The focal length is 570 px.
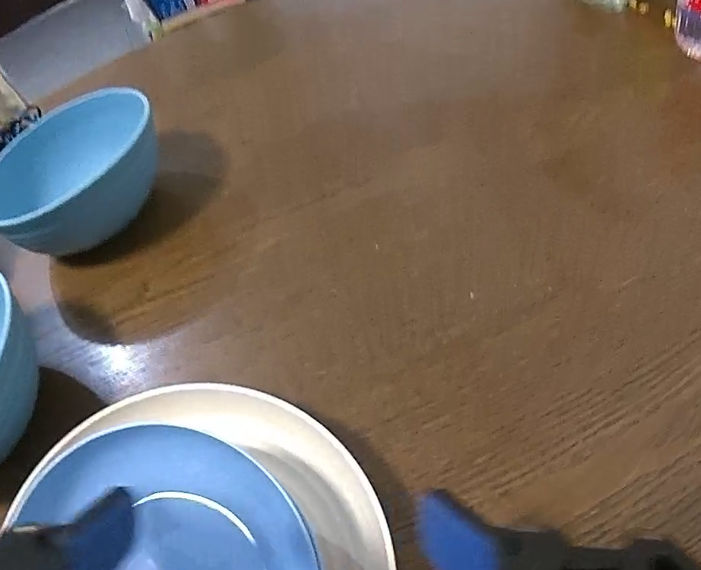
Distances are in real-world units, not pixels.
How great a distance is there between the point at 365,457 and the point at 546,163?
231 mm

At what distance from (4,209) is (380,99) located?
0.306 m

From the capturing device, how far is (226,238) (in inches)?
14.41

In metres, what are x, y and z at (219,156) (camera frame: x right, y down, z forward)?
(-0.101, -0.103, 0.431)

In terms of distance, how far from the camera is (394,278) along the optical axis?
1.045ft

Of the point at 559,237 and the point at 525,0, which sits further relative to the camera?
the point at 525,0

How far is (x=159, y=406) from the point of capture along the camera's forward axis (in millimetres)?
261

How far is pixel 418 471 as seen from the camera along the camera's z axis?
0.244 m

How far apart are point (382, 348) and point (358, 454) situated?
6.0 centimetres

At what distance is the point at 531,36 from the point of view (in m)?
0.476

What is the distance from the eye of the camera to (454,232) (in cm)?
33.3

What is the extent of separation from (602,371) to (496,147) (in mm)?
183

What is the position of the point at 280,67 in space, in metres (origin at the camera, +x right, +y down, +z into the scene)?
(-0.061, -0.209, 0.510)

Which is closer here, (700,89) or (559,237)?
(559,237)

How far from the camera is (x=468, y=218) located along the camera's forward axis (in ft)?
1.112

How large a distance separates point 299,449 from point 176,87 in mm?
427

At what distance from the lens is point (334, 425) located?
0.266 metres

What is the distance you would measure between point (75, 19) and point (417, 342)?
4280mm

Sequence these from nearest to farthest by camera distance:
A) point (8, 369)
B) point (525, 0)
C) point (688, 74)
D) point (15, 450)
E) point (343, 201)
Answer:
point (8, 369), point (15, 450), point (343, 201), point (688, 74), point (525, 0)

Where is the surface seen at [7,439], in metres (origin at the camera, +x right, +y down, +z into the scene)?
(-0.184, 0.079, 0.256)

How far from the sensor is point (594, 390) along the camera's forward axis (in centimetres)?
25.3

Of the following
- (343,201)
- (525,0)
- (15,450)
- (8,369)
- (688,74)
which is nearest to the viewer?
(8,369)

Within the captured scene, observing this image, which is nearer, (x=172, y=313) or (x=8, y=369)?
(x=8, y=369)
